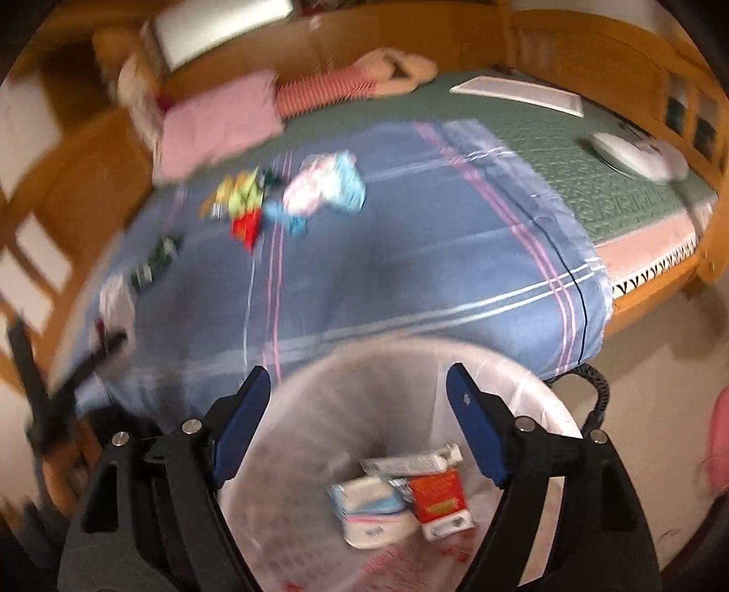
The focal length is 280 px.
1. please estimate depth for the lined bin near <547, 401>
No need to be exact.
0.15 m
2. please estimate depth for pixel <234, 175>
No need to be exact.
0.67 m
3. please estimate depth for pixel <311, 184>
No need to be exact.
0.41 m
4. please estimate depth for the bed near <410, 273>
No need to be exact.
0.32 m
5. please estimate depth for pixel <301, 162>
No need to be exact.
0.60 m
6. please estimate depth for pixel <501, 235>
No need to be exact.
0.32 m
